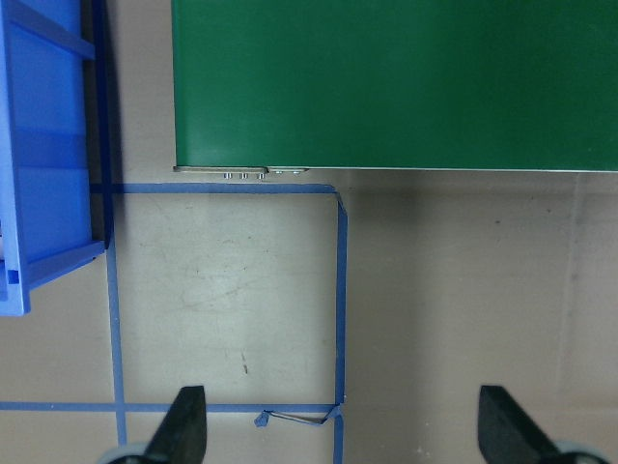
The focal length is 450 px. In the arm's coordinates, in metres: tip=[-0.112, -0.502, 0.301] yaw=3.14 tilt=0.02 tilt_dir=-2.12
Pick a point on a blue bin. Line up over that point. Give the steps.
Blue bin: pixel (48, 242)
Where the gripper would land: (322, 260)
Gap right in the picture ~ -0.232 m
Gap up in the picture ~ 0.036 m
Picture right, in the arm's axes = (cos(yaw), sin(yaw)) = (cos(3.14), sin(3.14)) = (-1.000, 0.002)
Picture up, in the arm's axes = (-sin(yaw), cos(yaw)) = (-0.002, -1.000)
Move = gap right * picture right + gap up * picture up = -0.232 * (-1.000, 0.002) + 0.036 * (-0.002, -1.000) = (0.232, -0.036) m
Target = tip + move = (-0.112, -0.502) + (0.232, -0.036) = (0.120, -0.538) m
Distance to move = sqrt(0.232**2 + (-0.036)**2) = 0.235 m
Lined up to begin with (within 0.02 m)? 0.235 >= 0.02, so no
